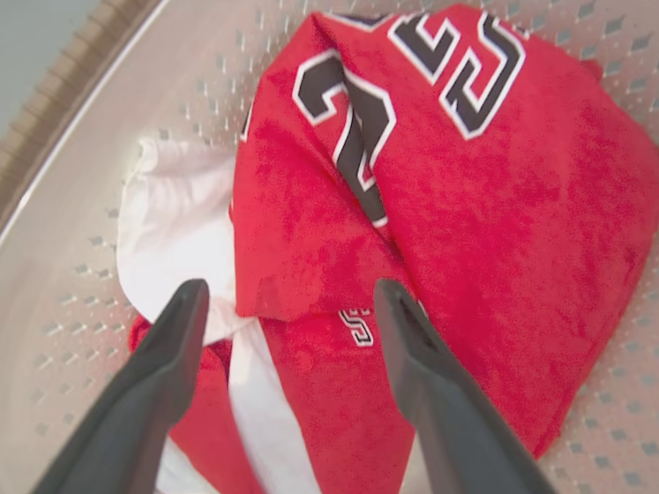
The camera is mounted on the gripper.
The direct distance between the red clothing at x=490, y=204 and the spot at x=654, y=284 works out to 78 millimetres.
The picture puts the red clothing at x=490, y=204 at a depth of 179 millimetres.
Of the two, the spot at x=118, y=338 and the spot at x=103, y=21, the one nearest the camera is the spot at x=103, y=21.
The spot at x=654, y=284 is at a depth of 184 millimetres.
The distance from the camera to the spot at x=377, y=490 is 189 millimetres.
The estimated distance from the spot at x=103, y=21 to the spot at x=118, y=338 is 151 millimetres.
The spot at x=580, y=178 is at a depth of 177 millimetres.
